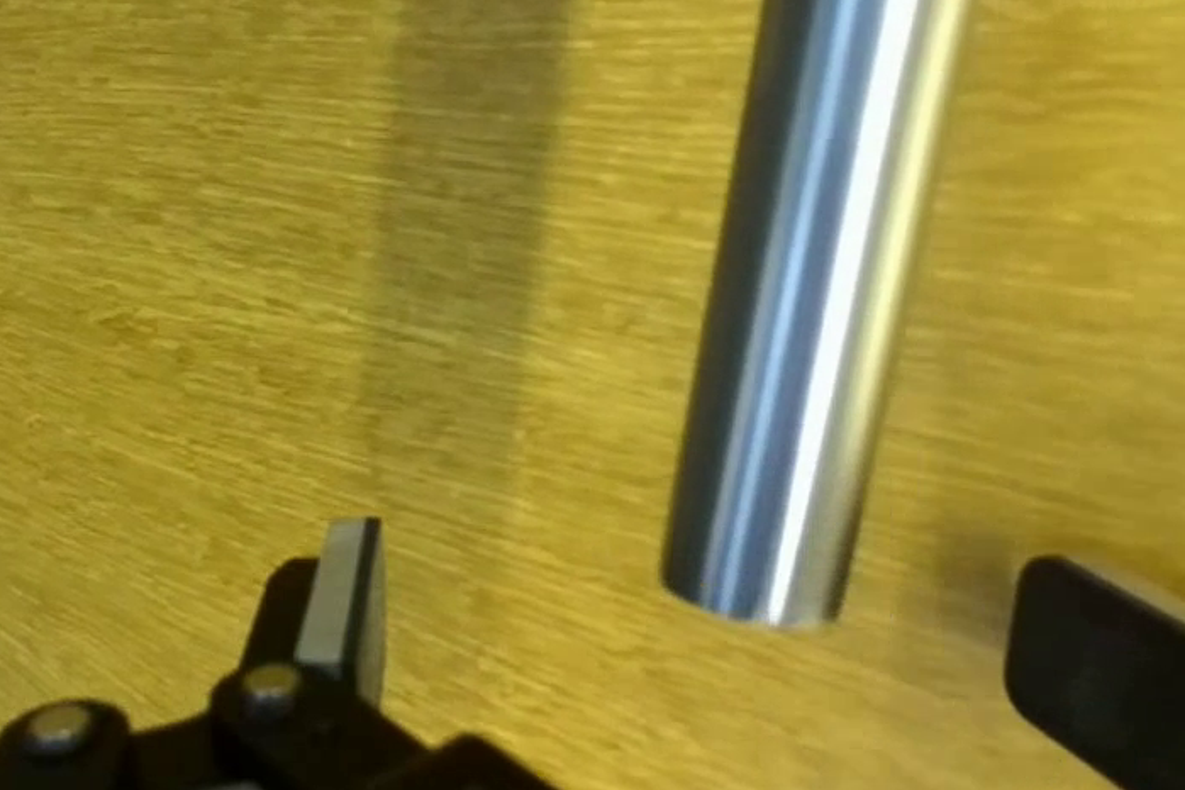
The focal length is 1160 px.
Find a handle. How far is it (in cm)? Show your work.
Pixel: (841, 205)
Endpoints: (732, 183), (916, 219)
Span in pixels = √((916 - 732)² + (219 - 183)²) = 187 px
True span ≈ 1.7 cm
Depth = focal length · true span / span in pixels = 1160 · 1.7 / 187 = 10.5 cm
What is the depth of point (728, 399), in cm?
11.0
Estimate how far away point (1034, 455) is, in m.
0.15
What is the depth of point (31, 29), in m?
0.31
